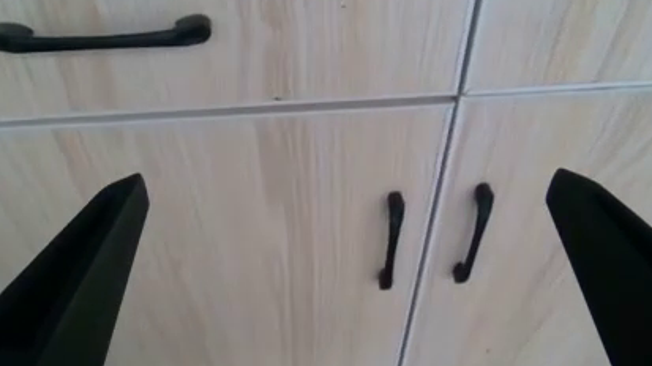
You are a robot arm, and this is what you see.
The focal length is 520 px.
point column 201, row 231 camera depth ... 490 millimeters
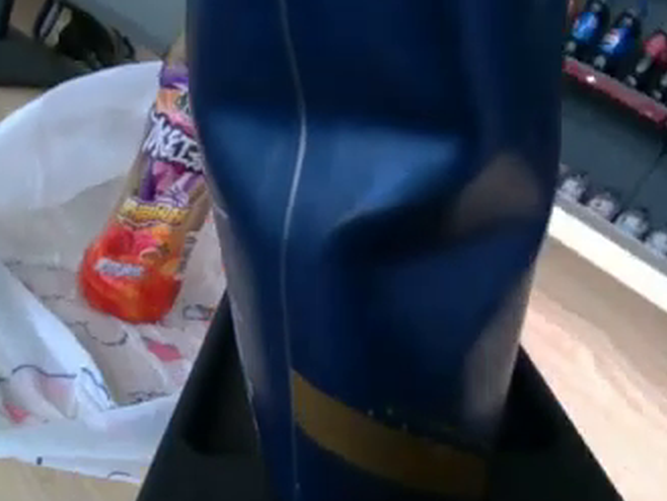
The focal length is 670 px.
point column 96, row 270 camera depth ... 398 millimeters
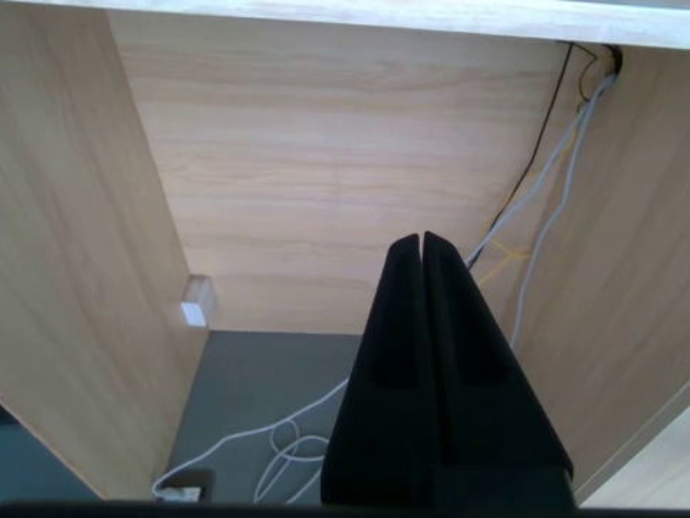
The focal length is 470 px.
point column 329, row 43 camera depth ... 713 millimeters
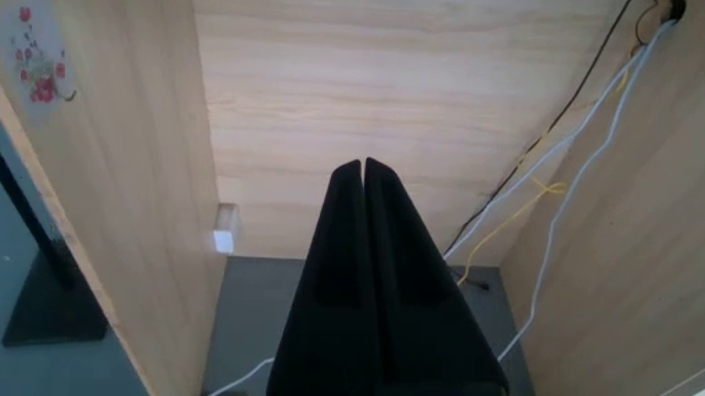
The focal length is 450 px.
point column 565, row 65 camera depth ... 811 millimeters
